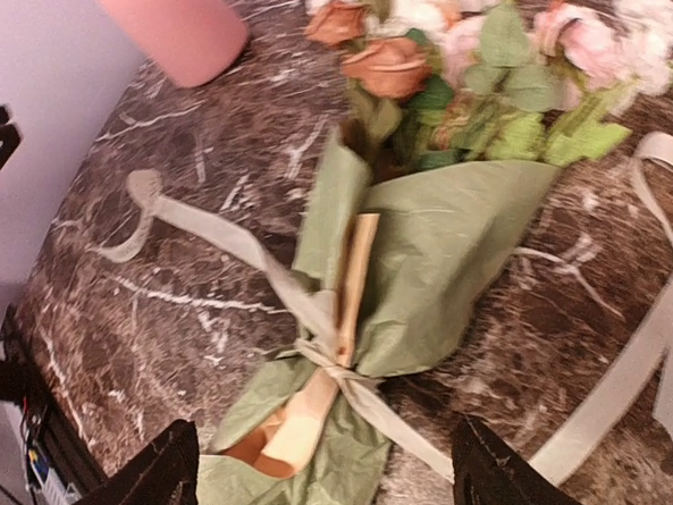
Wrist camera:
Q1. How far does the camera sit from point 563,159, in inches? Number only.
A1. 8.0

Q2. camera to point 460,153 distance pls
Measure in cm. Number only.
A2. 23.7

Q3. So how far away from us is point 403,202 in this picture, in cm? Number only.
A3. 20.7

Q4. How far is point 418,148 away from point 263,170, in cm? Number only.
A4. 15.3

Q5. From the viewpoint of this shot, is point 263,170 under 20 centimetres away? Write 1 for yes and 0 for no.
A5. 0

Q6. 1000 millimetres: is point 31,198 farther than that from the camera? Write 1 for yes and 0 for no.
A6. 0

